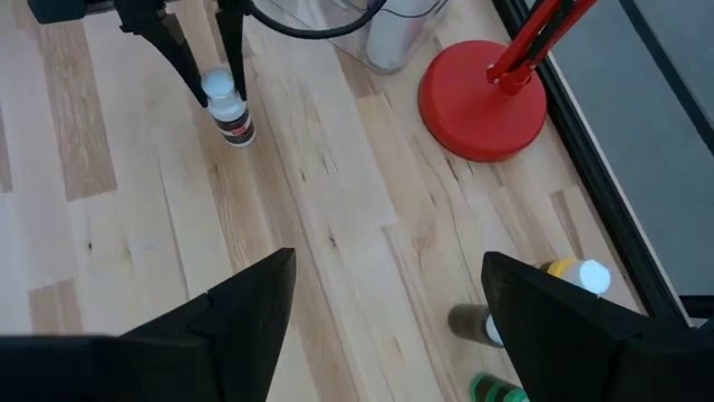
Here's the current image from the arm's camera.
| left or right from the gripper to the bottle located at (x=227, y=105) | Left |
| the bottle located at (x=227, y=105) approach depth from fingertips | 22.0 cm |
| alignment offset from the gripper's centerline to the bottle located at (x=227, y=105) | Left 12.2 cm, up 2.5 cm |
